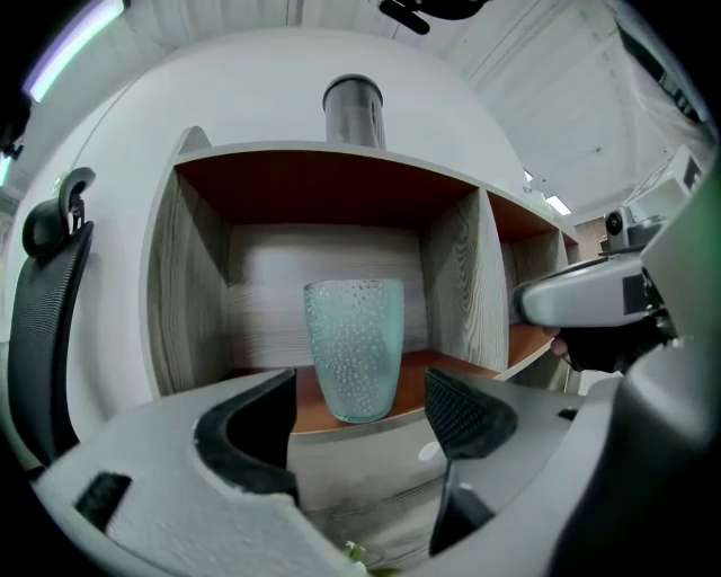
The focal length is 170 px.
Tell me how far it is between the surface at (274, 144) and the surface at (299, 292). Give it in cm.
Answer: It's about 16.9 cm.
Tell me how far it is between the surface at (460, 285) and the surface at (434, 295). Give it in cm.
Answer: It's about 5.6 cm.
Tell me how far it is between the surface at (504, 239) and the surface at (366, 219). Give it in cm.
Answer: It's about 33.8 cm.
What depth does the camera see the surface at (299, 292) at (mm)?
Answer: Approximately 220 mm.
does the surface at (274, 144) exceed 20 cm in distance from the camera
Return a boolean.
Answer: false
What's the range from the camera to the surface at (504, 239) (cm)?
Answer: About 32.2 cm.
